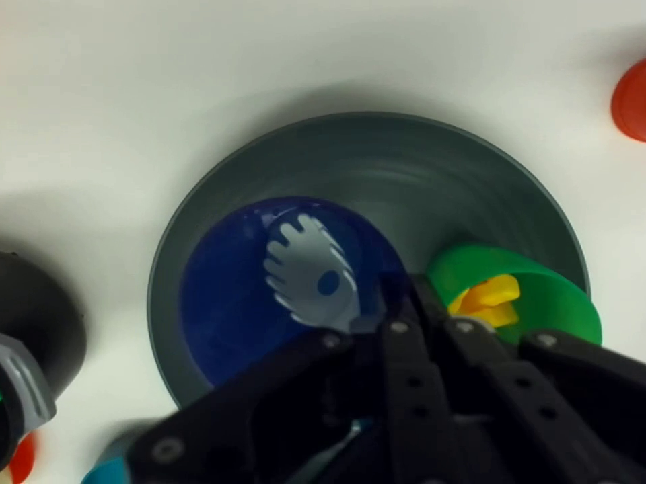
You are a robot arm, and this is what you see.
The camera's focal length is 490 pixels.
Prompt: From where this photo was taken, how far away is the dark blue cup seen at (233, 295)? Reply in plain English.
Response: The depth is 18 cm.

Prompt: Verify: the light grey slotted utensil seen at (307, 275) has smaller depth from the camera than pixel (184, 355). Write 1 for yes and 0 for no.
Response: 1

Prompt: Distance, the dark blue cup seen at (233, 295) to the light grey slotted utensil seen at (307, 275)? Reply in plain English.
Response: roughly 3 cm

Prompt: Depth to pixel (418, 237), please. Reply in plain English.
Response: 30 cm from the camera.

